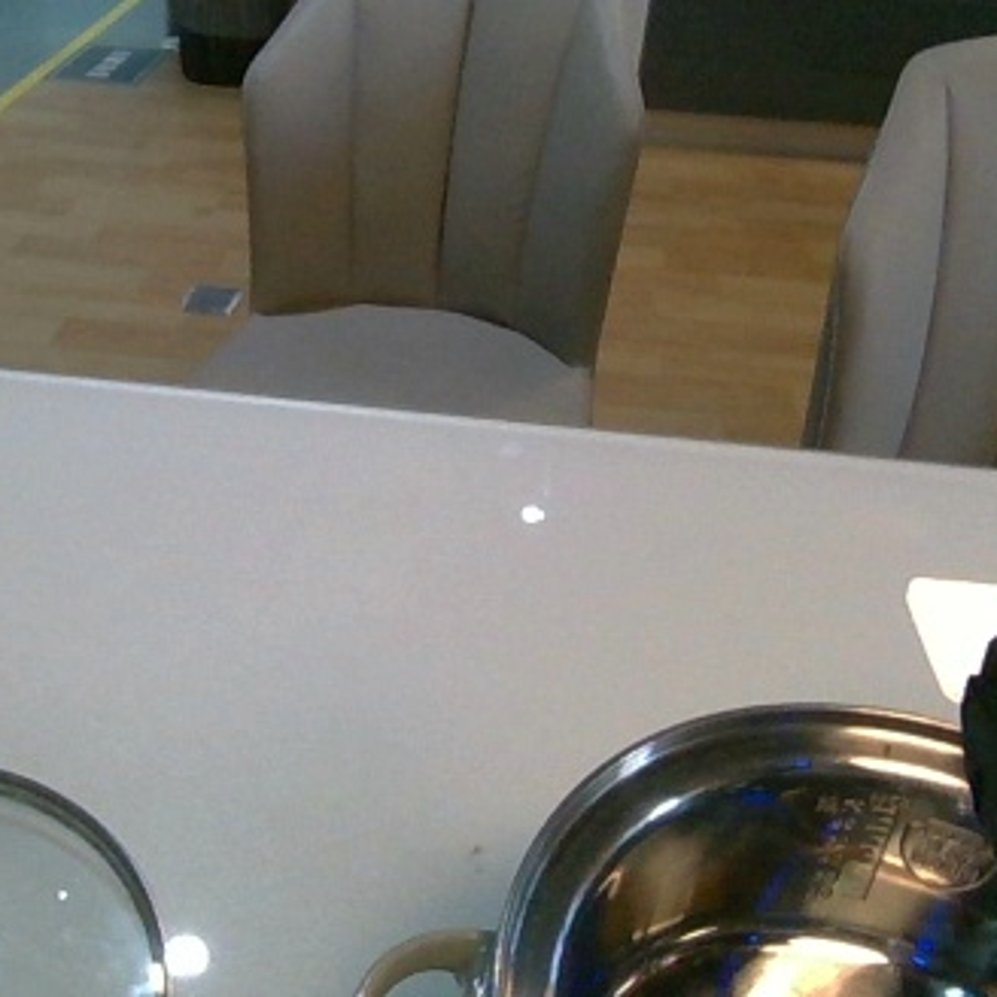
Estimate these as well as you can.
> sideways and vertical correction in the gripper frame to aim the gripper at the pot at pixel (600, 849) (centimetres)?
6.2 centimetres to the right, 21.1 centimetres down
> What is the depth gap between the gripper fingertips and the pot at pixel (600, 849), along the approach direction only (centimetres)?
15.7 centimetres
